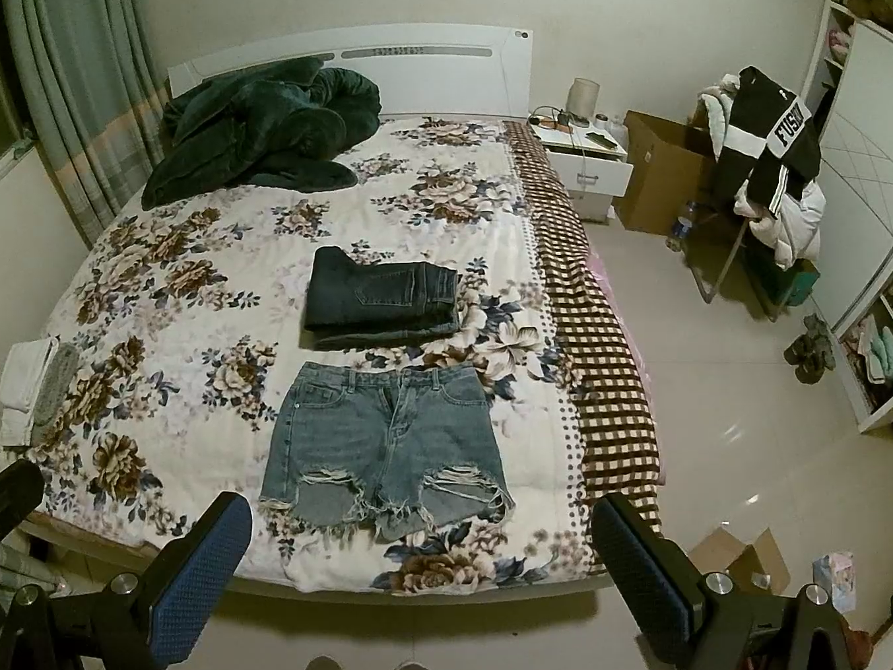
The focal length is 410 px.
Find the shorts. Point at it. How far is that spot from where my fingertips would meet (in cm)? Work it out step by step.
Where the fingertips would meet: pixel (423, 490), depth ≈ 12.9 cm
Shorts: pixel (385, 449), depth ≈ 75.7 cm
Ahead = object depth − fingertip depth = 75.7 − 12.9 = 62.8 cm
Right of the fingertips ≈ -6.7 cm
Down from the fingertips ≈ 9.8 cm
Total distance = √(ahead² + right² + down²) = √(62.8² + (-6.7)² + 9.8²) = 63.9 cm
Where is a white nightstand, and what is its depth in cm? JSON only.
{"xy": [589, 162], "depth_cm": 158.1}
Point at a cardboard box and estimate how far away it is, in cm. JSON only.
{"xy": [662, 175], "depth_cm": 161.4}
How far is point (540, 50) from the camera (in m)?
1.467
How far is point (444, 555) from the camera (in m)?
0.680
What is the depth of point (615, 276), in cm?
175.5
